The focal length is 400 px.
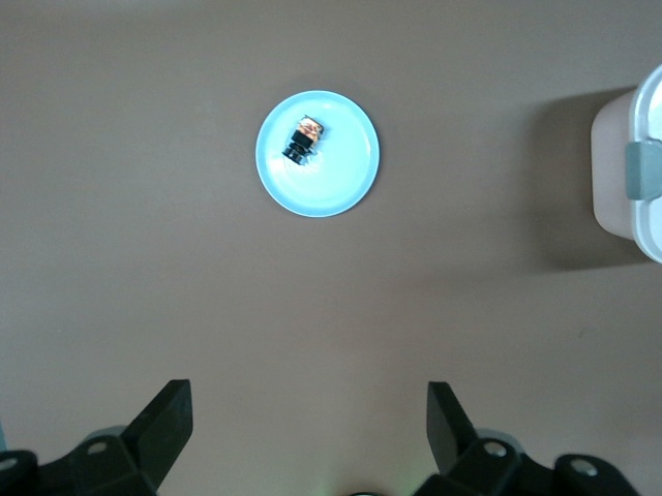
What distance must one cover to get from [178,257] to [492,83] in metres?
0.56

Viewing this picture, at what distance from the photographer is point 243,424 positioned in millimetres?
704

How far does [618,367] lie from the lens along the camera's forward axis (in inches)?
25.00

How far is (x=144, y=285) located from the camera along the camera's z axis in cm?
67.5

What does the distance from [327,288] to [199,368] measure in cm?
26.8

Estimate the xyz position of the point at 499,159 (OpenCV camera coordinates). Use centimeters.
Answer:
(24.6, -13.9, 59.7)

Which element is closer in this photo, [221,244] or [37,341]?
[221,244]

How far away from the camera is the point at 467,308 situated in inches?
25.13

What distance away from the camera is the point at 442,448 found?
0.13m

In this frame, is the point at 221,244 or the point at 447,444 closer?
the point at 447,444

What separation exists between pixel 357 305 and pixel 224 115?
1.195ft

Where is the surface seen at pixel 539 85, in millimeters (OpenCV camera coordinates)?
(297, -242, 575)

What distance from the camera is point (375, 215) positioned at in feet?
2.05

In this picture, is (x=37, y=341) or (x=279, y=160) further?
(x=37, y=341)

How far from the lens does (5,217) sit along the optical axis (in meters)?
0.67

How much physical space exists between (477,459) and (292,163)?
21.95 inches

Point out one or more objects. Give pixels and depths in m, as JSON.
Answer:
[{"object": "switch", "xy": [303, 142], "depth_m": 0.592}]

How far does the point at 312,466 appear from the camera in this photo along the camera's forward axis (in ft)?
2.32
